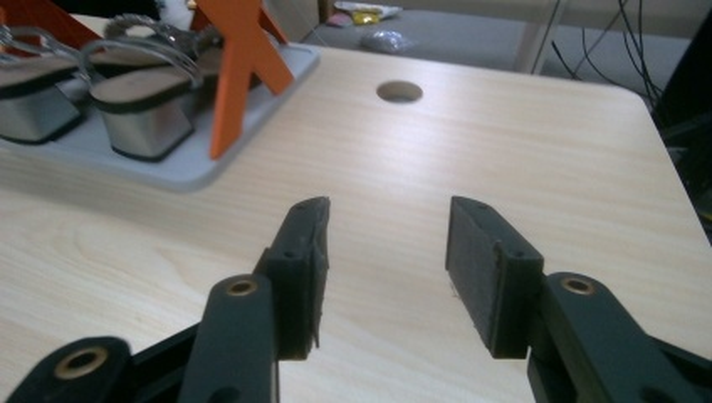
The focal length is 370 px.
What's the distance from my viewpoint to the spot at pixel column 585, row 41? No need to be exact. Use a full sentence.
The spot at pixel column 585, row 41 lies at roughly 170 cm from the camera.
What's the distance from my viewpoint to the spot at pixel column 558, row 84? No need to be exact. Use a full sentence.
The spot at pixel column 558, row 84 lies at roughly 39 cm from the camera.
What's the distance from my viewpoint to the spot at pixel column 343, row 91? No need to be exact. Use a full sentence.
The spot at pixel column 343, row 91 lies at roughly 39 cm from the camera.
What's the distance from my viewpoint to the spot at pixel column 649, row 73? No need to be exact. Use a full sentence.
The spot at pixel column 649, row 73 lies at roughly 149 cm from the camera.
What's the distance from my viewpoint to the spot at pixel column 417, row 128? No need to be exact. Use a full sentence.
The spot at pixel column 417, row 128 lies at roughly 34 cm from the camera.
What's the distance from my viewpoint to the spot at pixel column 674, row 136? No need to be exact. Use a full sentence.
The spot at pixel column 674, row 136 lies at roughly 105 cm from the camera.
